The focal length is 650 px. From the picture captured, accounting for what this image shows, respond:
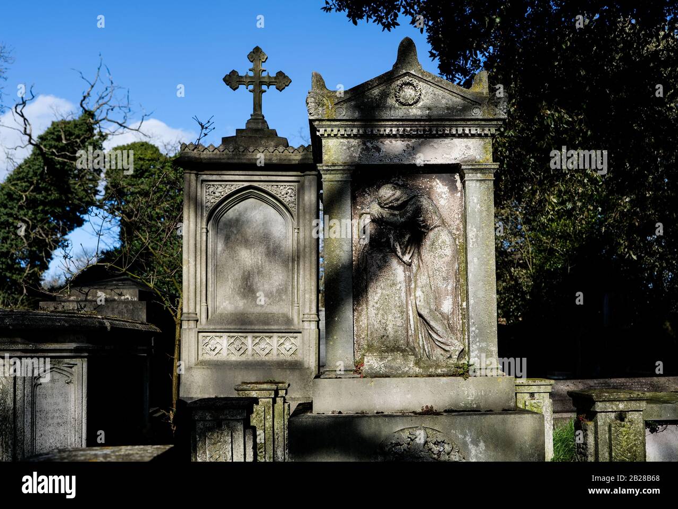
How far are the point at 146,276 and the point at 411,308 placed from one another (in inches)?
287

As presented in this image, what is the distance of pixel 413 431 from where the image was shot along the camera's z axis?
5.67 m

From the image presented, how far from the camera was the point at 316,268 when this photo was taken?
32.8 ft

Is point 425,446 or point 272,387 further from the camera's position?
point 272,387

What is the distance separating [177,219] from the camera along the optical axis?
12024 millimetres

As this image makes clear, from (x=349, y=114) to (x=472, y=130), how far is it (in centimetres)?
122

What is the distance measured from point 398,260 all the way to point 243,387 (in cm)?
237

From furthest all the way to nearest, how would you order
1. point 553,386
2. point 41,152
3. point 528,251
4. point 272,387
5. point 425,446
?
point 41,152 > point 528,251 > point 553,386 > point 272,387 > point 425,446

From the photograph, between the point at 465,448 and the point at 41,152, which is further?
the point at 41,152

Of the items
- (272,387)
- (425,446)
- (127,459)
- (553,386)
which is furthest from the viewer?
(553,386)

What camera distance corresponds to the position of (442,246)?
6.48 m

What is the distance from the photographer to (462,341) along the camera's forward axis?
20.9 feet

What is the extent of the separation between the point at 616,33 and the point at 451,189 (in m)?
5.95

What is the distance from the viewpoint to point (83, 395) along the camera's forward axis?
24.2 ft

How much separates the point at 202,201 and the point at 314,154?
292 cm

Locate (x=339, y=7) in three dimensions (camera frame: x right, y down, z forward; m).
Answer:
(0.00, -4.36, 11.43)

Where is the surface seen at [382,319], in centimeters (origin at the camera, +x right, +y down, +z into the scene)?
(43, 64, 640)

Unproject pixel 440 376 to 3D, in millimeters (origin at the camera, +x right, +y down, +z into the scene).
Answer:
(956, 1155, 6118)

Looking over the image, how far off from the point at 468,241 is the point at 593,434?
2.07 m

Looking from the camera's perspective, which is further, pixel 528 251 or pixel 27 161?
pixel 27 161

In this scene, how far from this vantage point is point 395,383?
19.8ft

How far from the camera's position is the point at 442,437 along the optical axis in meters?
5.70

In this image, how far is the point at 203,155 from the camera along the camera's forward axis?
9928 mm
